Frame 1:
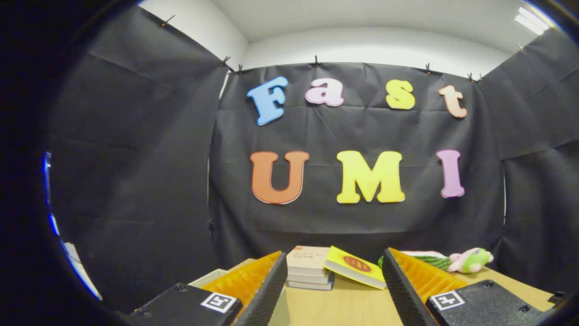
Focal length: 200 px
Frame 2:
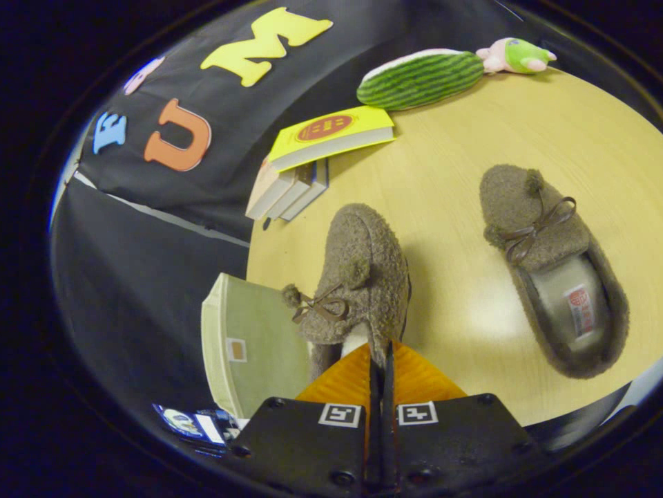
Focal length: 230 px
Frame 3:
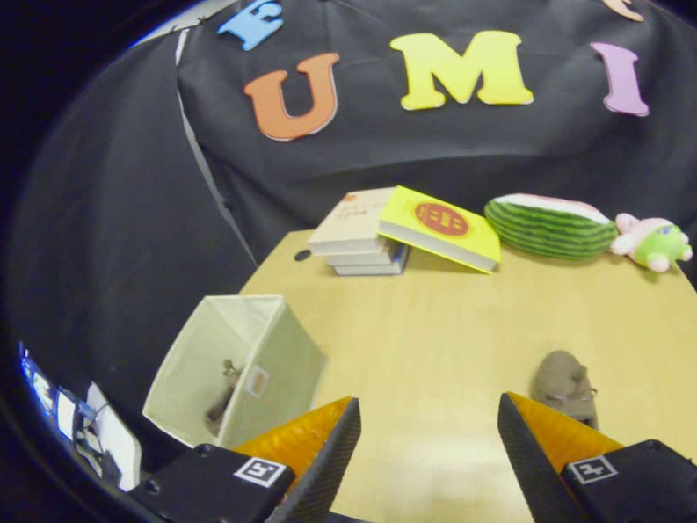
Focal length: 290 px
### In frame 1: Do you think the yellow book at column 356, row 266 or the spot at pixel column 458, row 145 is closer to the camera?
The closer one is the yellow book at column 356, row 266.

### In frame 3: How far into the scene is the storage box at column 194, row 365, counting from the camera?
Depth: 16.3in.

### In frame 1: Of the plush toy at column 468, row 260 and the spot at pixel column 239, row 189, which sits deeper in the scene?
The spot at pixel column 239, row 189 sits farther back.

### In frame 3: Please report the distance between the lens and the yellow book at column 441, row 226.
22.8in.

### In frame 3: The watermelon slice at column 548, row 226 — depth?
Approximately 18.4in.

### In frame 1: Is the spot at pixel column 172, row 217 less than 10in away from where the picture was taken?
No.

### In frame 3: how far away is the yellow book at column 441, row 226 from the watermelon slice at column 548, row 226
Somewhere around 8.9in.

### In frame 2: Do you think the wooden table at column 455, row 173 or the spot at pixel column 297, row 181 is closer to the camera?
It's the wooden table at column 455, row 173.

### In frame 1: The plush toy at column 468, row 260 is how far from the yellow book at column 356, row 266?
Around 18.5in.

